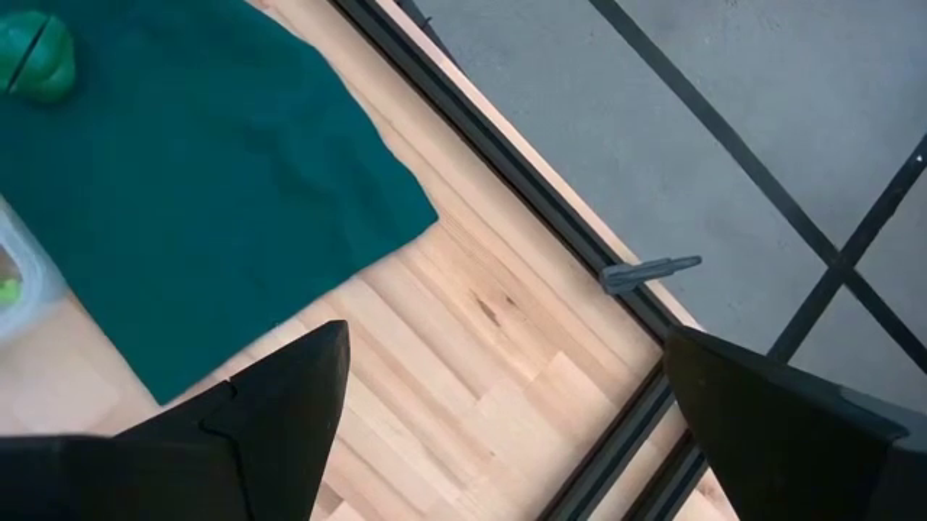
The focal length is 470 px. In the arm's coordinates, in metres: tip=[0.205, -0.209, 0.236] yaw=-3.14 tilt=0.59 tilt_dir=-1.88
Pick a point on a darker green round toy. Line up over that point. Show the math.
Darker green round toy: at (36, 42)
Spot straight below the gripper: (407, 352)
Offset right in the picture ≈ -0.233 m
Offset up in the picture ≈ 0.182 m
Picture right, in the arm's axes = (cos(yaw), sin(yaw)) = (cos(-3.14), sin(-3.14)) = (-1.000, -0.002)
Picture up, in the arm's axes = (-sin(yaw), cos(yaw)) = (0.002, -1.000)
Move = offset right · picture right + offset up · picture up = -0.233 · (-1.000, -0.002) + 0.182 · (0.002, -1.000) = (0.233, -0.182) m
Target = tip + move = (0.205, -0.209) + (0.233, -0.182) = (0.438, -0.391) m
Length of the move = √(0.233² + (-0.182)²) = 0.296 m
Lined up already (within 0.02 m)? 0.296 ≥ 0.02, so no
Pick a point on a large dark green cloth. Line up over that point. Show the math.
Large dark green cloth: at (207, 187)
Spot straight below the gripper: (407, 352)
Offset right in the picture ≈ -0.142 m
Offset up in the picture ≈ 0.111 m
Picture right, in the arm's axes = (cos(yaw), sin(yaw)) = (cos(-3.14), sin(-3.14)) = (-1.000, -0.002)
Picture up, in the arm's axes = (-sin(yaw), cos(yaw)) = (0.002, -1.000)
Move = offset right · picture right + offset up · picture up = -0.142 · (-1.000, -0.002) + 0.111 · (0.002, -1.000) = (0.142, -0.111) m
Target = tip + move = (0.205, -0.209) + (0.142, -0.111) = (0.347, -0.320) m
Length of the move = √(0.142² + (-0.111)²) = 0.180 m
Lined up already (within 0.02 m)? 0.180 ≥ 0.02, so no
